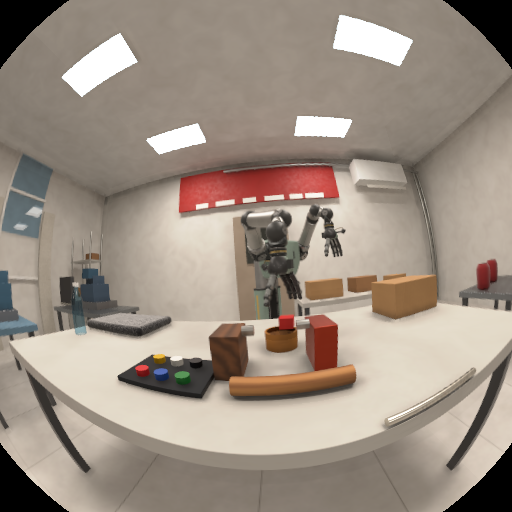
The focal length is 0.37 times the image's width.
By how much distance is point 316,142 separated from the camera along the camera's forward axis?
2934mm

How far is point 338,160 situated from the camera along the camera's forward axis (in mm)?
3435

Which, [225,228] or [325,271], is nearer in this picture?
[325,271]

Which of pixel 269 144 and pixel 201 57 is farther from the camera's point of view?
pixel 269 144

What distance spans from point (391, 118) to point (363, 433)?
12.228 feet

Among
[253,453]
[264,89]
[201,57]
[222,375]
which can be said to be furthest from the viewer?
[264,89]

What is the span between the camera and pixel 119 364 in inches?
16.33

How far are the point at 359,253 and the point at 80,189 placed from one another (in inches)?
243.94

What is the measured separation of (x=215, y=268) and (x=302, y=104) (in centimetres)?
304.5

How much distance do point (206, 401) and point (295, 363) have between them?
0.869 ft

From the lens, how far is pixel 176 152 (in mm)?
2895

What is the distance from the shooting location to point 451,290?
2.480 metres

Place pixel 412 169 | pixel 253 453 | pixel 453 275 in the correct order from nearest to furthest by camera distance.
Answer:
pixel 253 453 → pixel 453 275 → pixel 412 169

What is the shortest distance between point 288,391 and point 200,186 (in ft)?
12.268

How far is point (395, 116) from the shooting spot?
1912 mm

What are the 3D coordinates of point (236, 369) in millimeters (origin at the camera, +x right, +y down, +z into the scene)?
(-46, 265, 392)

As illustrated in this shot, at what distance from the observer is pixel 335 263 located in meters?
3.244

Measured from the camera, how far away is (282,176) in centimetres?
336.8

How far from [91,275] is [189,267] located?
1.847 meters

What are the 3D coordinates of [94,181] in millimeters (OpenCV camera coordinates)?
(-3647, -1682, 2992)

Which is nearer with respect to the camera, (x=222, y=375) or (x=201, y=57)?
(x=222, y=375)

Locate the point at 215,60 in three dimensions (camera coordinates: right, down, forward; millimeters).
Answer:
(-439, -2118, 1257)

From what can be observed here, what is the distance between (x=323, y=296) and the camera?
192.6cm
